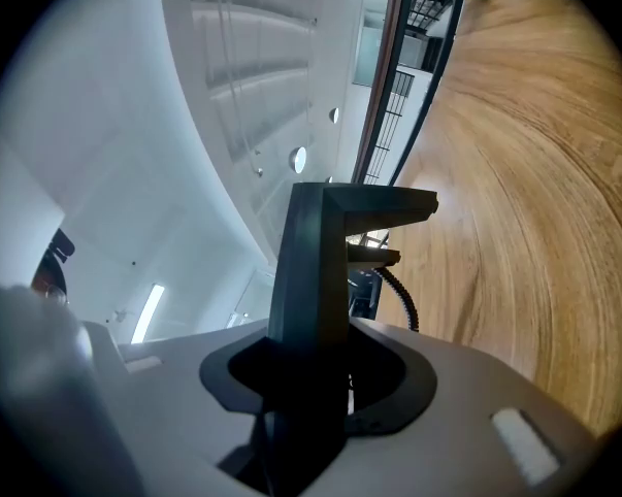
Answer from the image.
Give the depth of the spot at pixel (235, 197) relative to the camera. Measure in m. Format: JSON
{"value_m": 1.587}
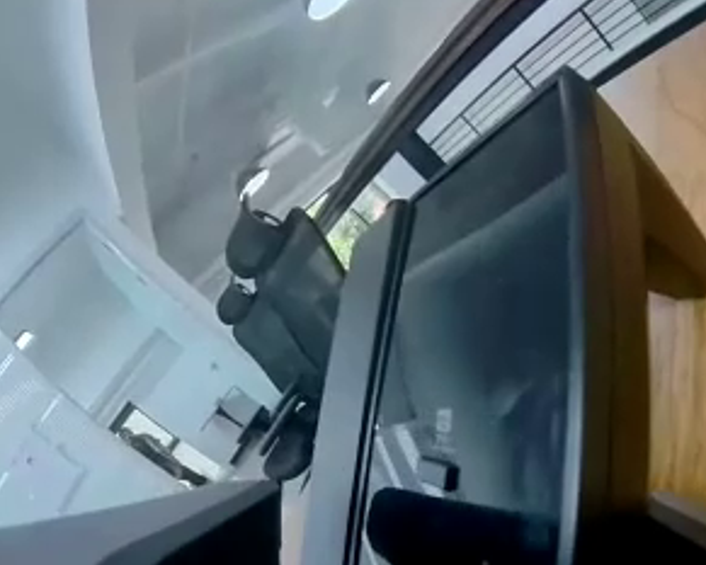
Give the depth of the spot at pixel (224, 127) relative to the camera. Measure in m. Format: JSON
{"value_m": 4.722}
